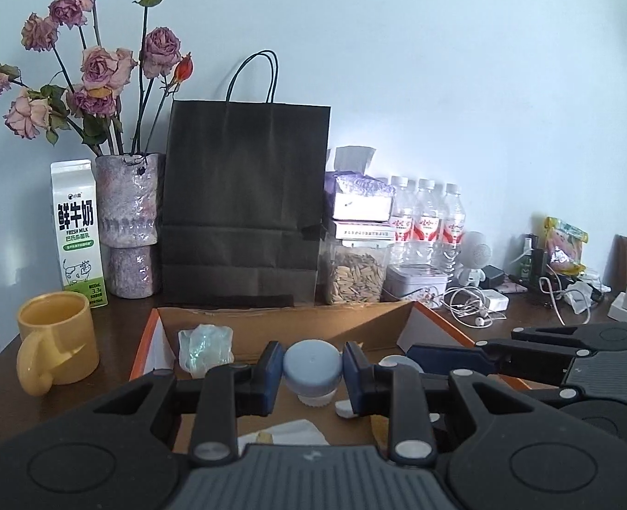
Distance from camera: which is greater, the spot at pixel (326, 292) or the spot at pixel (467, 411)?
spot at pixel (326, 292)
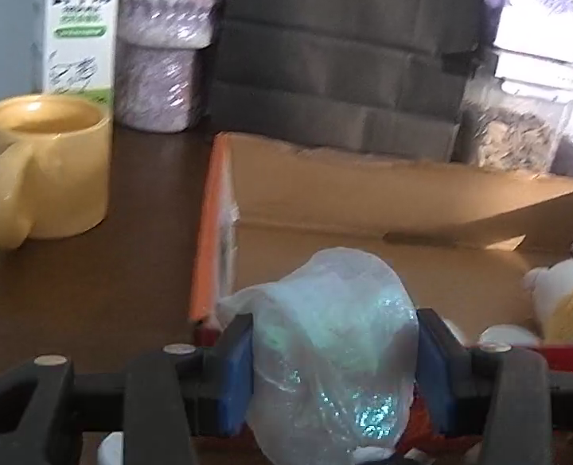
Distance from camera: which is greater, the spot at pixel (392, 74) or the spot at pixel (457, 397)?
spot at pixel (392, 74)
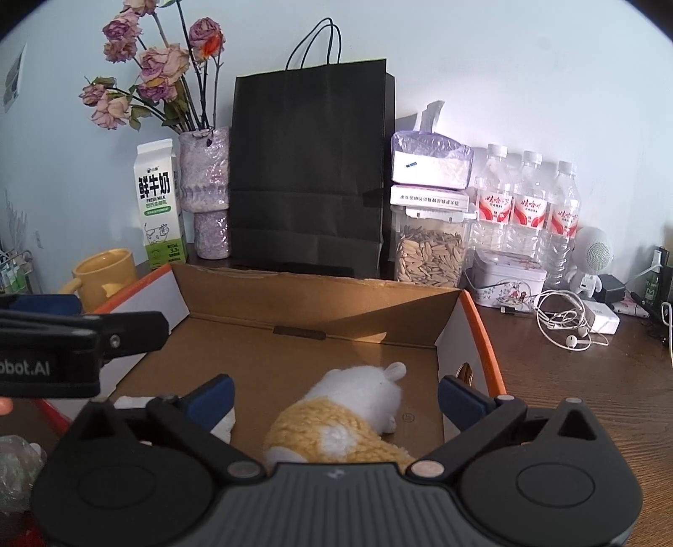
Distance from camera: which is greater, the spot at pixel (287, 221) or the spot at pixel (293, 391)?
spot at pixel (287, 221)
